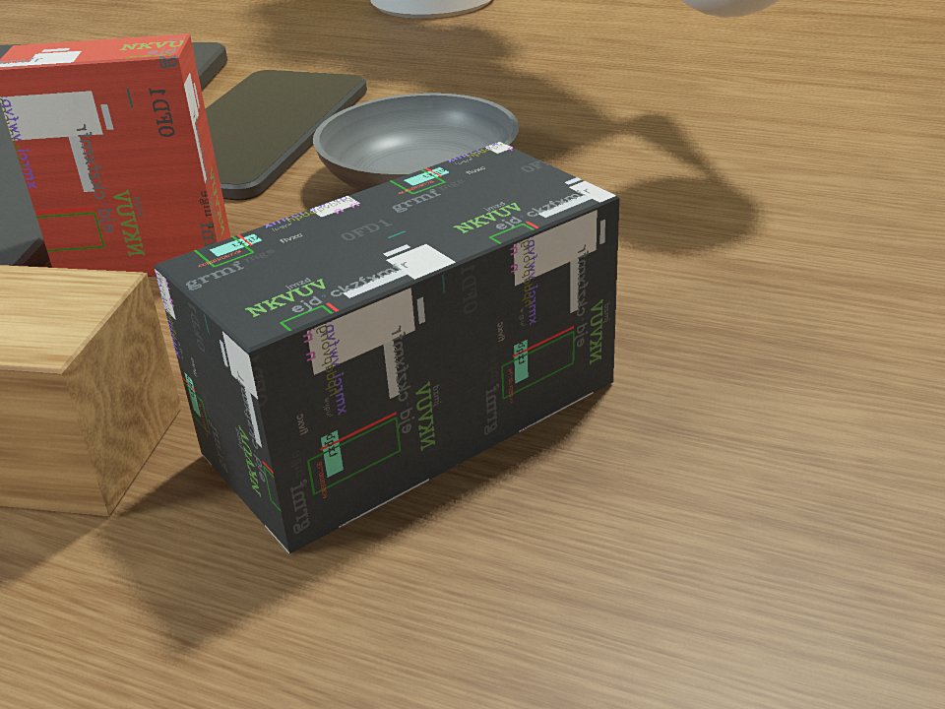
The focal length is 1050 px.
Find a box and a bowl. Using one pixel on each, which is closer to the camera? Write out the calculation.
Box: at (114, 150), depth ≈ 41.3 cm
Bowl: at (409, 135), depth ≈ 53.7 cm
Comparison: 41.3 < 53.7
Closer: box
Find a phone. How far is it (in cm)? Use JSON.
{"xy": [273, 124], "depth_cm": 55.9}
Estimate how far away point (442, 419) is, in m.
0.320
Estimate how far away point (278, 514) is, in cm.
29.9
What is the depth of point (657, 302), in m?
0.409
